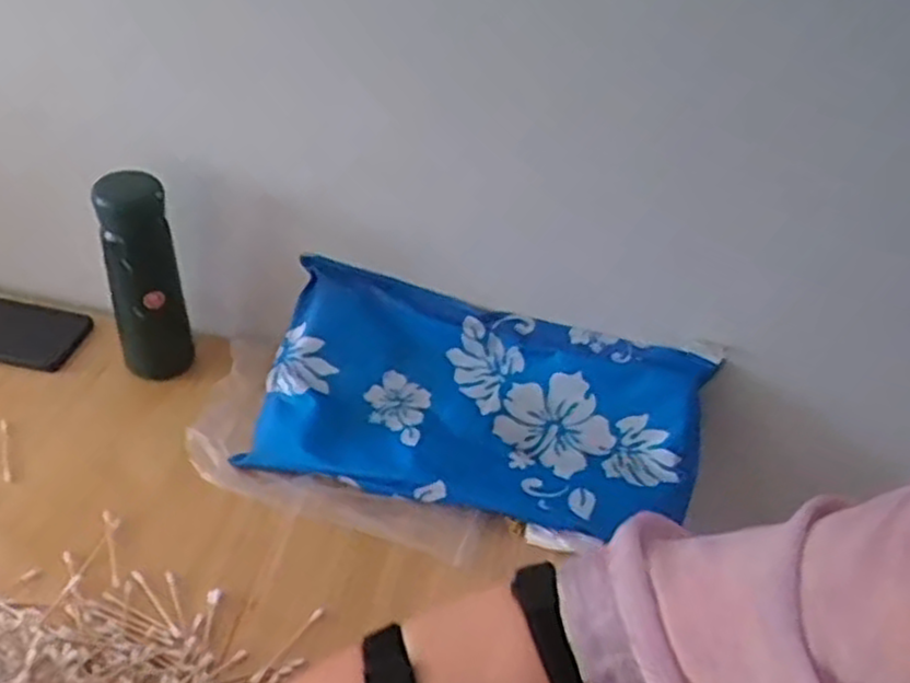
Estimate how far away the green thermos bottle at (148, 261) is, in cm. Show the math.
Opposite edges: (123, 170), (164, 380)
True size ≈ 17.4 cm
Size in pixels = √((164 - 123)² + (380 - 170)²) = 214 px
Focal length ≈ 800 px
Depth = focal length · true size / size in pixels = 800 · 17.4 / 214 = 65.0 cm
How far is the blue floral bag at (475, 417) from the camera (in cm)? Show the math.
Opposite edges: (272, 364), (697, 473)
True size ≈ 37.1 cm
Size in pixels = √((697 - 272)² + (473 - 364)²) = 439 px
Depth = focal length · true size / size in pixels = 800 · 37.1 / 439 = 67.6 cm
